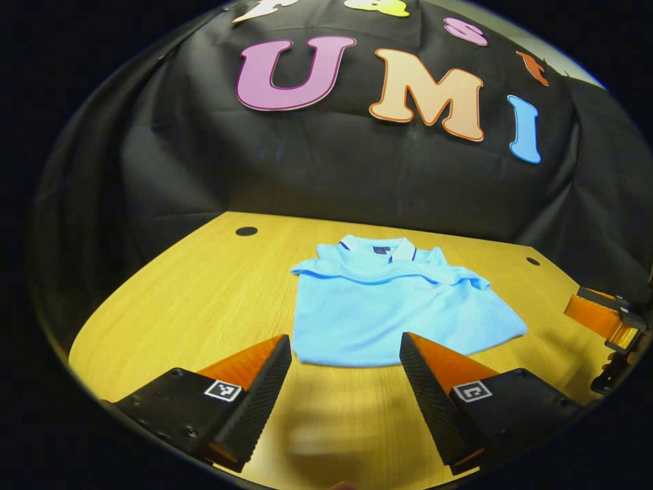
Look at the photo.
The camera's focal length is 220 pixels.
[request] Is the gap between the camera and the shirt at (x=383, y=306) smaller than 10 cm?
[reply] No.
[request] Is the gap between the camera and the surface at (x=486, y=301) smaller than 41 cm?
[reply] Yes.
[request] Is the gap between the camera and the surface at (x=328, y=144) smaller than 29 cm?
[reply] No.
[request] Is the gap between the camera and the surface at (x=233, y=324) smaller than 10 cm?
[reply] No.
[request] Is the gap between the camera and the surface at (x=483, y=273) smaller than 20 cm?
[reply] No.
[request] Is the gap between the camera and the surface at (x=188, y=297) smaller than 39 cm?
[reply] Yes.
